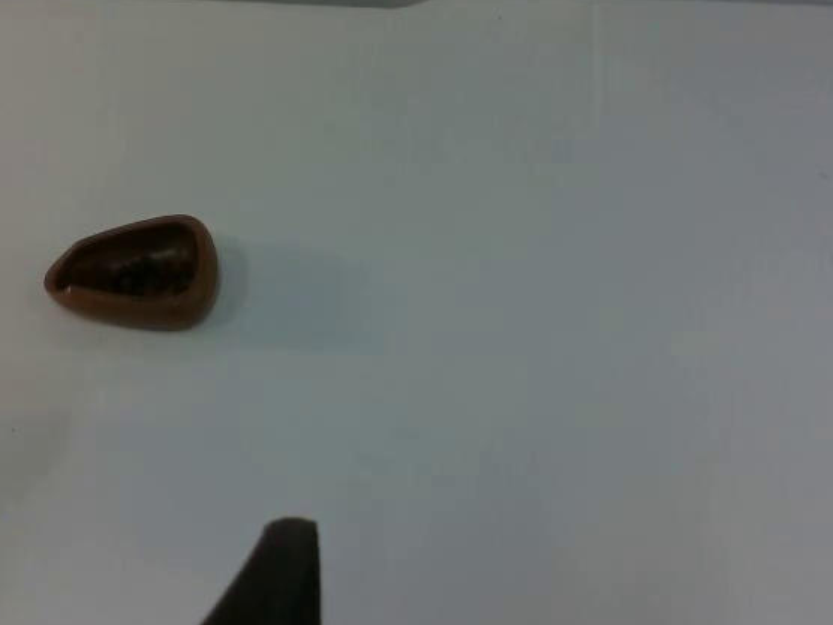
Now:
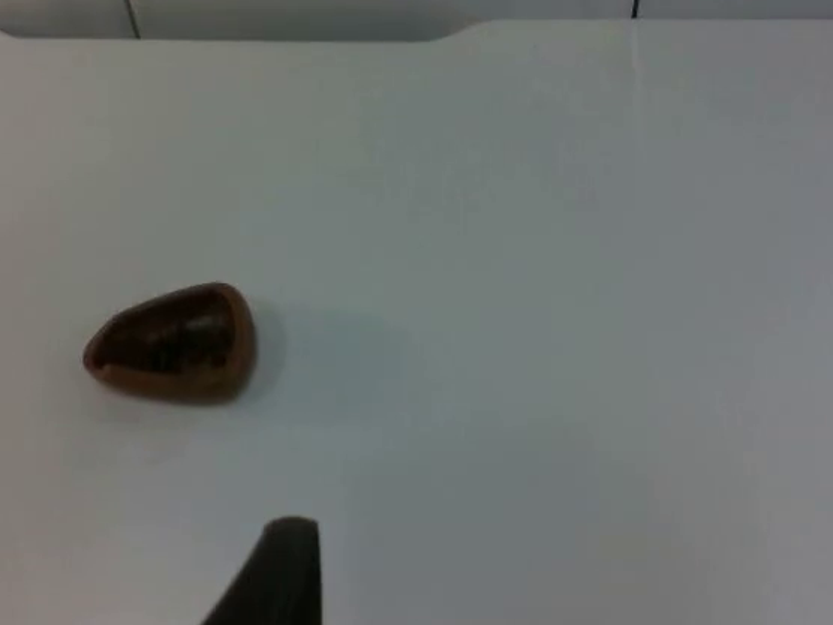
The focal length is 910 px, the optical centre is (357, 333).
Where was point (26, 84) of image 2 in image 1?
out of view
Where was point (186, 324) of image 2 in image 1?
[150, 253]
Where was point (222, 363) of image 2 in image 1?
[185, 290]
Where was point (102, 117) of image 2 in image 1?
[73, 63]
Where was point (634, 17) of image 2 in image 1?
out of view
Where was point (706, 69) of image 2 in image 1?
[663, 44]
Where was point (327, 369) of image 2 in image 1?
[288, 301]
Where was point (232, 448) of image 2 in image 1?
[192, 371]
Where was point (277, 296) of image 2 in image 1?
[242, 233]
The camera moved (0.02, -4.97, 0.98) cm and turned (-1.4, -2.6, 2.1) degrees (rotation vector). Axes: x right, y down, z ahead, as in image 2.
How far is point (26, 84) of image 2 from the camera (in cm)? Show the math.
Match in image 1: out of view, so can't triangulate
Depth by eye ≈ 70.3 cm
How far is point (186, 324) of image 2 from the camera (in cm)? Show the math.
Match in image 1: (150, 253)
Lens distortion: small
Corrected for the turn = (150, 253) rotated by (1.4, 2.6, -2.1) degrees = (189, 238)
Disparity in y = 238 - 324 = -86 px
Pixels from centre = 238 - 333 = -95 px
Depth = (focal length × move down - pixels from centre × move ahead) / disparity = (910 × (-4.97) - (-95) × 0.98) / (-86) = (-4522.7 - (-93.1)) / (-86) = -4429.6 / (-86) = 51.5 cm
